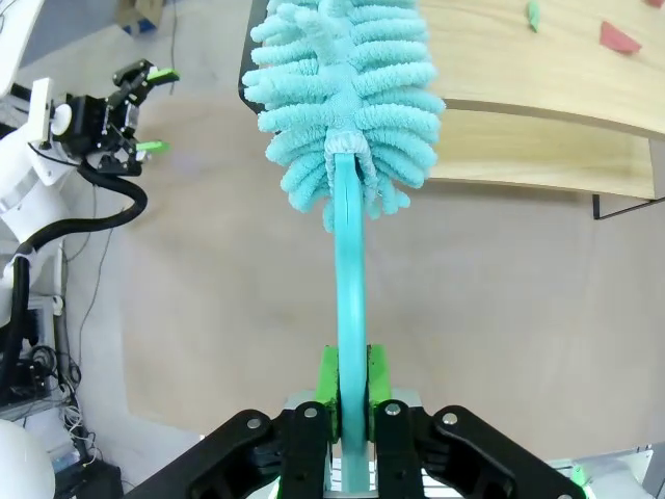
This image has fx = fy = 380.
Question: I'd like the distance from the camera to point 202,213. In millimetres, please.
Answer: 620 mm

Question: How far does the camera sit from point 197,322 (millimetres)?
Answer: 622 mm

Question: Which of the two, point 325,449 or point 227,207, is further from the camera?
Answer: Point 227,207

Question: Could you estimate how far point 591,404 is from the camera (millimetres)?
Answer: 426 mm

